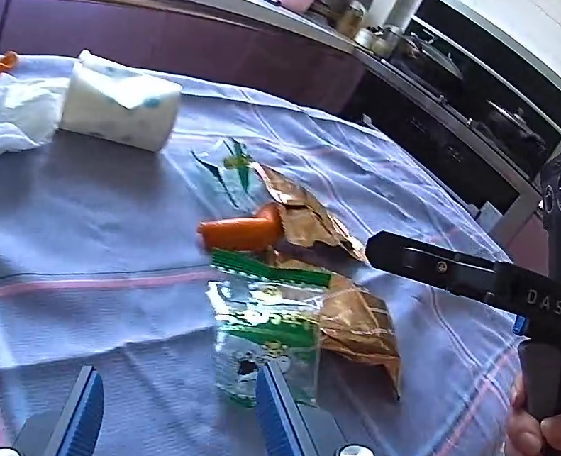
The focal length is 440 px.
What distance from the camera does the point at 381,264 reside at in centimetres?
21.9

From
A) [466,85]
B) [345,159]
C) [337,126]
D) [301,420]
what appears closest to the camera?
[301,420]

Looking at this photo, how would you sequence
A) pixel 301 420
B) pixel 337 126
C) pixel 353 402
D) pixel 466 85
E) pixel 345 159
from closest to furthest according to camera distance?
pixel 301 420 < pixel 353 402 < pixel 345 159 < pixel 337 126 < pixel 466 85

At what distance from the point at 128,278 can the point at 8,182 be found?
93 mm

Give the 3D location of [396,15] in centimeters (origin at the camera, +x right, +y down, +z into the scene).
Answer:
(64.1, -107.2, 200.5)

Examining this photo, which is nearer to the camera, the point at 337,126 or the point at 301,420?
the point at 301,420

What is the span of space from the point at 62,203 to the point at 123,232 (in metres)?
0.040

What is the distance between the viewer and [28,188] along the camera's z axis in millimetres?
219

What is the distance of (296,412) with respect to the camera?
0.093 meters

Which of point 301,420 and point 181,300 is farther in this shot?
point 181,300

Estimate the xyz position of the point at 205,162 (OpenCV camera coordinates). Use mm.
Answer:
(-61, -55, 354)

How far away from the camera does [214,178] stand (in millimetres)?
339

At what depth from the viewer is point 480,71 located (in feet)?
5.877

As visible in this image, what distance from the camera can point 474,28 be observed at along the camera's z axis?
1792 millimetres

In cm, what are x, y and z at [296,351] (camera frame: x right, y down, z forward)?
(0.8, 5.3, 18.4)

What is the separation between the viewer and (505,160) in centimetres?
152.7

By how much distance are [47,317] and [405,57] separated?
187.8 cm

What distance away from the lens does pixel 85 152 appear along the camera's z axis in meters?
0.274

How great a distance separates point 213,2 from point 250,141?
616mm

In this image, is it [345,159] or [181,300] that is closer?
[181,300]

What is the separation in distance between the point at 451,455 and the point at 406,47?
1823 mm

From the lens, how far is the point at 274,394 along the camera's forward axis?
0.100 metres

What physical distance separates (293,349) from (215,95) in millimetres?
351
